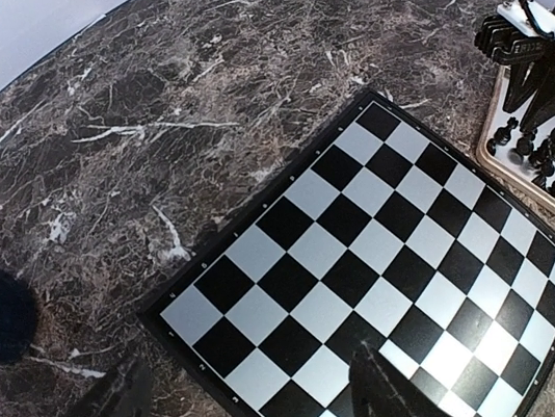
Query: Estimate how far the chessboard near (381,242) sits to the left or right of the gripper tips. Tell me briefly.
Result: Roughly 99 mm right.
Query: Would the chessboard near (381,242) remain out ahead of the end effector after it moves 300 mm forward? Reply YES or NO.
Result: NO
